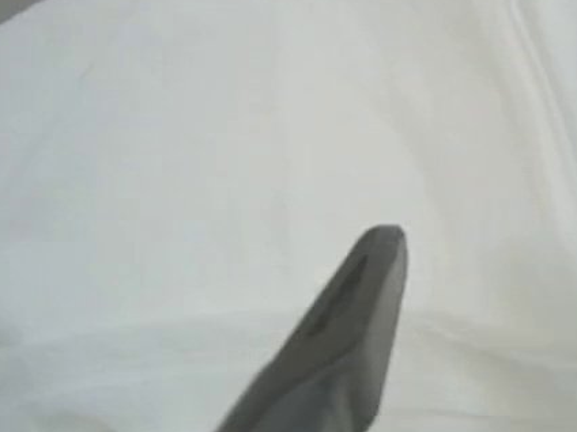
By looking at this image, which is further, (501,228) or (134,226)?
(134,226)

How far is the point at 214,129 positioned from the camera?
0.206m

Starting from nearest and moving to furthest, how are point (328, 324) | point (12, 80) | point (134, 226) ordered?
point (328, 324)
point (134, 226)
point (12, 80)

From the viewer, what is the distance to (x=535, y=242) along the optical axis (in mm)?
133

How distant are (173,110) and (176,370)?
0.075 meters

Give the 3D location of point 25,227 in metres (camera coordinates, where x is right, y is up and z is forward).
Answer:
(-0.080, -0.003, 0.250)

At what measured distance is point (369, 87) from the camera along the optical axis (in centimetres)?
17.0

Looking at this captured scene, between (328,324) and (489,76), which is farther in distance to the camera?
(489,76)

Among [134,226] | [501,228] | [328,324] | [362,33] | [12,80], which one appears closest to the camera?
[328,324]

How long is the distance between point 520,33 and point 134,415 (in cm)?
14.9

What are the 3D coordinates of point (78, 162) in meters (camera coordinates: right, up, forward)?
(-0.063, 0.017, 0.242)

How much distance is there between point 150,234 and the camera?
21.5cm

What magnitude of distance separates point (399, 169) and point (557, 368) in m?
0.059

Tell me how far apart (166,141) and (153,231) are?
2.7 centimetres

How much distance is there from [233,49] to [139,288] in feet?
0.239

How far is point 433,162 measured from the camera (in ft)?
0.504

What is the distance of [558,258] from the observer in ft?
0.424

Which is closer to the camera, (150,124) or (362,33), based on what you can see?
(362,33)

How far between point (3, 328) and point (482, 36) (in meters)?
0.176

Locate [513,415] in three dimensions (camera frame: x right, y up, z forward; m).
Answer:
(0.046, -0.043, 0.137)

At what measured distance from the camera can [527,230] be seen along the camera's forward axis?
0.135m

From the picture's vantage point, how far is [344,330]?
8.7 centimetres

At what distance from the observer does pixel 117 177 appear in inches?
9.01
